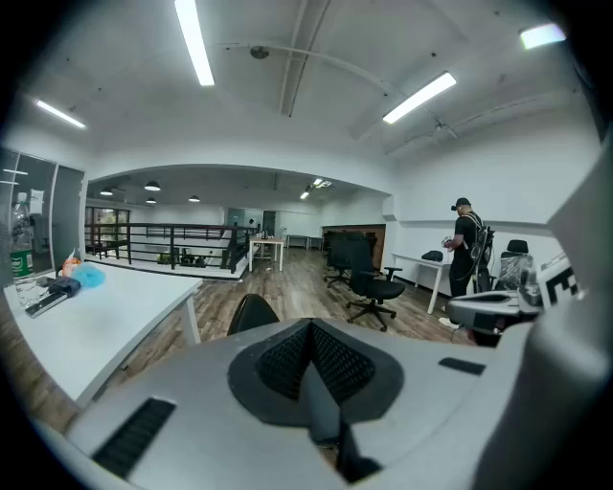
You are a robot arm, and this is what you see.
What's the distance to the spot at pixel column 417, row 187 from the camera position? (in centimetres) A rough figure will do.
271

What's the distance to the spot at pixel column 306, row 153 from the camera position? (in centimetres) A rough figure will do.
268

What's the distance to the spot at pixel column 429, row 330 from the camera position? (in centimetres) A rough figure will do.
132

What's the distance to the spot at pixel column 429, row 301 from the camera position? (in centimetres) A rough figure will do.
208

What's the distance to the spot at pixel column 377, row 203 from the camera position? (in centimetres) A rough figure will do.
404

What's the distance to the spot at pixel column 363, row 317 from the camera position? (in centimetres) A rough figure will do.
170

